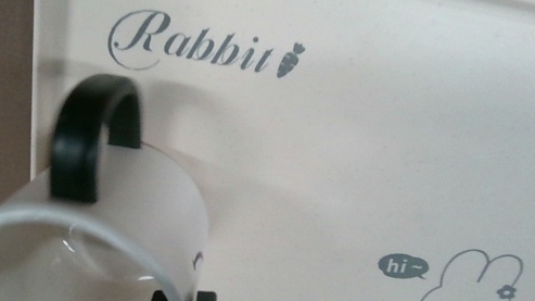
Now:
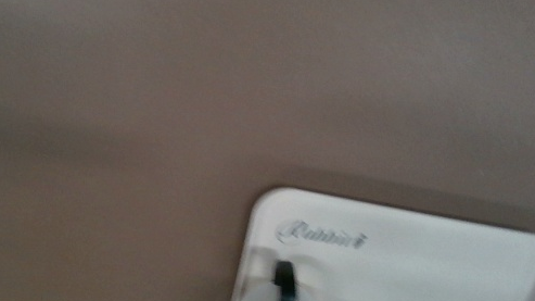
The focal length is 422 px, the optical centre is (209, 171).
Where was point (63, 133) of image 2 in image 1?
out of view
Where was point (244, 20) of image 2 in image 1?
out of view
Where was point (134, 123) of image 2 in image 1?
out of view
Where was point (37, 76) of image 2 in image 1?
out of view
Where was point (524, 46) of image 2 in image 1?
out of view
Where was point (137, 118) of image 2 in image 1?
out of view
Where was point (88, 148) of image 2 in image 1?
out of view
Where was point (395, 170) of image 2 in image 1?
out of view
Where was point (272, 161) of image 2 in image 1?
out of view
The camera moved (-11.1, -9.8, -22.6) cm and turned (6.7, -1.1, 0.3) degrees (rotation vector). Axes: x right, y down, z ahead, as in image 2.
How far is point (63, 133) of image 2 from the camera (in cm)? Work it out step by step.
Same point in image 1: out of view, so can't triangulate
Depth by eye ≈ 40.8 cm
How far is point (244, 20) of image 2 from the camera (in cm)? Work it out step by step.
Same point in image 1: out of view, so can't triangulate
Depth by eye ≈ 36.9 cm
